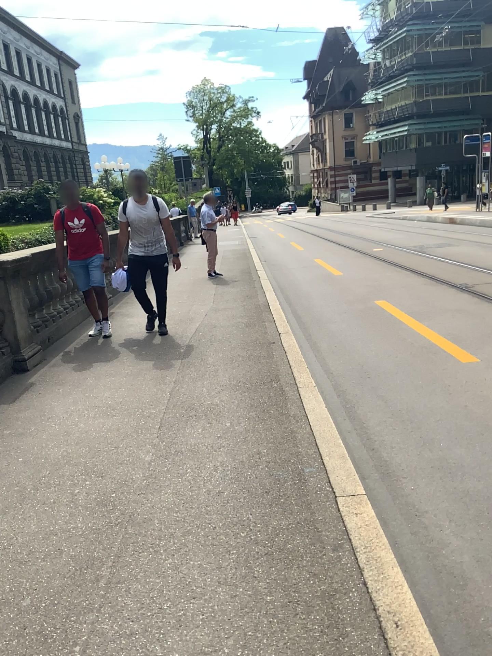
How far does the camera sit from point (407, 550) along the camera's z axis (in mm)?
2395

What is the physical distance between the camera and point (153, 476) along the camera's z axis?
10.2 ft

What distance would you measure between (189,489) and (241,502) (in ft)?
1.06

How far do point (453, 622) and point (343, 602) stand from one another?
405mm

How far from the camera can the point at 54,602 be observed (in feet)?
6.89

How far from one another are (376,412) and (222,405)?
1163mm

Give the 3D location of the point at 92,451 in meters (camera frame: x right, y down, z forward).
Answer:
(-0.98, 0.84, 3.49)

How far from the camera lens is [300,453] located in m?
3.28

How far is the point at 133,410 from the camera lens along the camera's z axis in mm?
4203

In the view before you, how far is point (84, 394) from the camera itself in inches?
183

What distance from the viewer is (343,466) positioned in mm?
3059

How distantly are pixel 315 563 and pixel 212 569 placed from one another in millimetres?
423

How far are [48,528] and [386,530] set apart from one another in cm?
162

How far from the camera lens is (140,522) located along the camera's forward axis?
262 centimetres

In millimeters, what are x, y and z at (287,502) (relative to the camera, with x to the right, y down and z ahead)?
(212, 912, 2729)

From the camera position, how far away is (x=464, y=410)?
4055 millimetres

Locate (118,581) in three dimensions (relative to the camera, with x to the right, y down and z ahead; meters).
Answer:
(-0.51, 1.05, 2.19)

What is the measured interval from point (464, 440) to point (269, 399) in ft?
4.70
